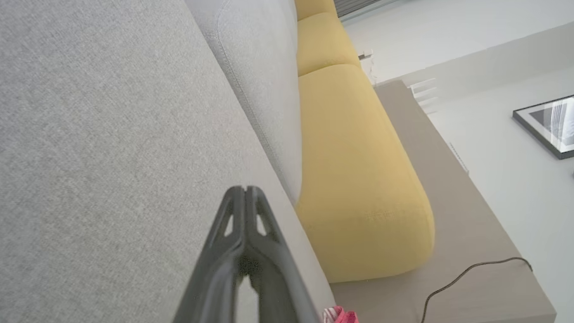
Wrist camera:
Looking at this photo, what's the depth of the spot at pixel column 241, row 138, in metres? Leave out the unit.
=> 0.414
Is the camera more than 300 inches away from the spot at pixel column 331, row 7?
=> No
